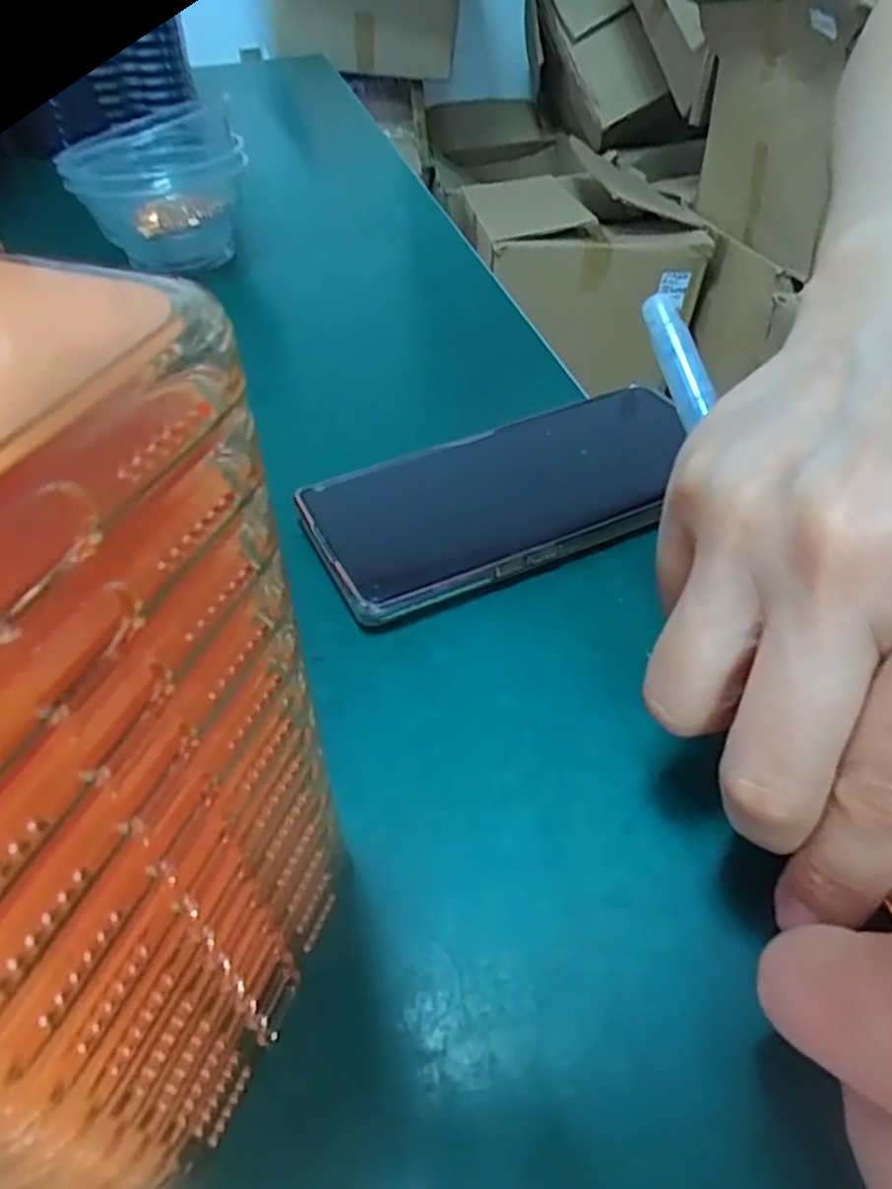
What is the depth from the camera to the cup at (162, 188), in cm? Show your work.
Opposite edges: (54, 163), (247, 163)
Physical span across the view ≈ 12.5 cm
Apparent span = 247 − 54 = 193 px
Focal length ≈ 720 px
Depth = focal length × physical span / apparent span = 720 × 12.5 / 193 = 46.6 cm
